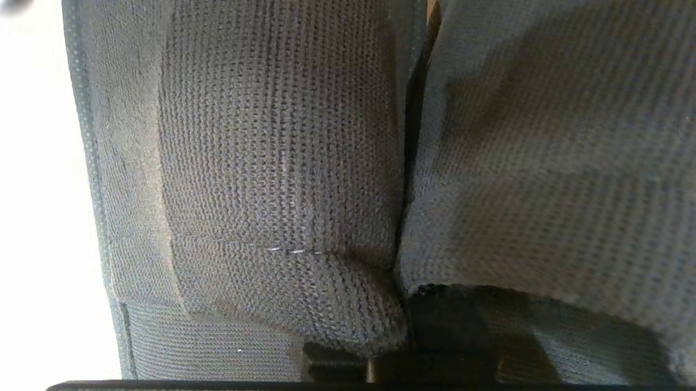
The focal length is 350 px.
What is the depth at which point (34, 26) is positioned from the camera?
0.910 ft

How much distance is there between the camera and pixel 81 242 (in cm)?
36.6

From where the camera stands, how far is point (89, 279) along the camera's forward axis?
0.368 m

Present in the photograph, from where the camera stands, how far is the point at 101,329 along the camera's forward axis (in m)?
0.371

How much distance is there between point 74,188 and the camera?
362 millimetres
